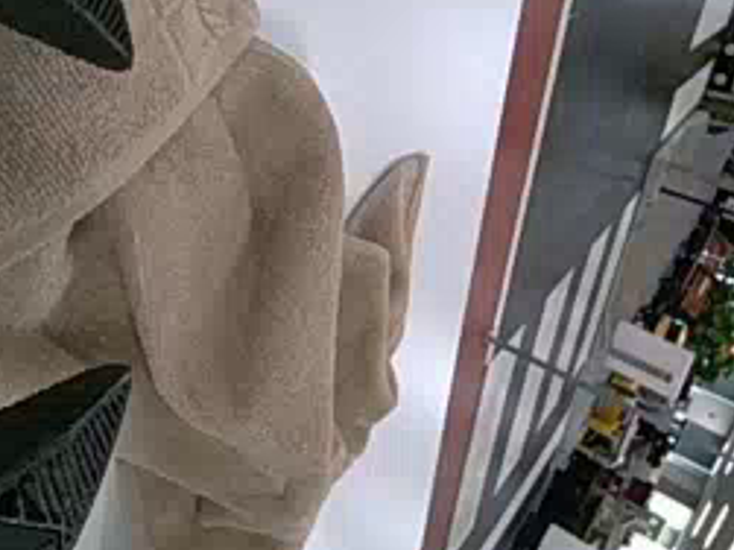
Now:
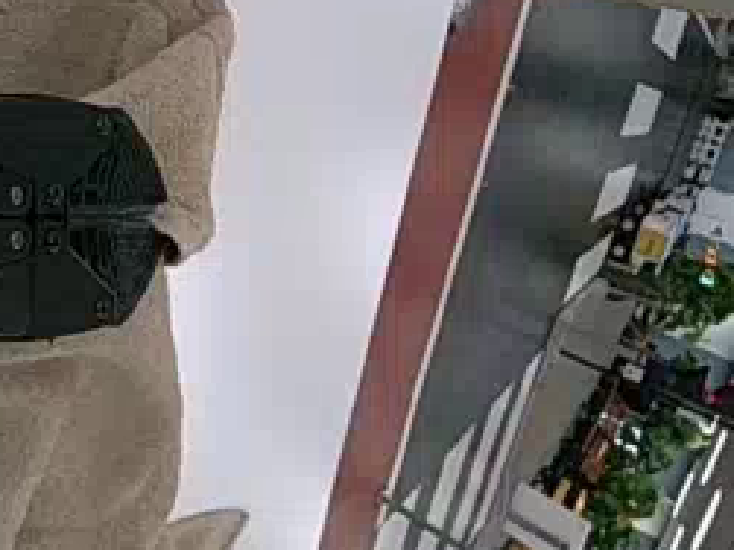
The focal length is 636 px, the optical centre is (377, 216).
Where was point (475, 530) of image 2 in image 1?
[579, 363]
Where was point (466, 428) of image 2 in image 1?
[566, 271]
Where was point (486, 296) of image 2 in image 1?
[580, 138]
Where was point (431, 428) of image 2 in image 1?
[530, 278]
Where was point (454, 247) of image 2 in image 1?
[545, 87]
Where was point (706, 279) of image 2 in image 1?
out of view
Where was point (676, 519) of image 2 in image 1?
out of view
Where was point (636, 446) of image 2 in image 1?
out of view
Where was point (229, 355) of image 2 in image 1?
[364, 155]
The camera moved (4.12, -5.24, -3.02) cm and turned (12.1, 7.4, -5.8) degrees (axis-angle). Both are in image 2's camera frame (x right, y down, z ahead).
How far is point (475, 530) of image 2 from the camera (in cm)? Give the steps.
Same point in image 1: (579, 363)
Lens distortion: small
Corrected for the turn = (579, 363) rotated by (-12.1, -7.4, 5.8) degrees = (480, 524)
Disparity in y = 524 - 530 = -6 px, too small to triangulate
Depth ≈ 656.7 cm
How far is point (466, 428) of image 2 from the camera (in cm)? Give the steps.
Same point in image 1: (566, 271)
Lens distortion: small
Corrected for the turn = (566, 271) rotated by (-12.1, -7.4, 5.8) degrees = (472, 423)
Disparity in x = 472 - 466 = 6 px, too small to triangulate
Depth ≈ 480.2 cm
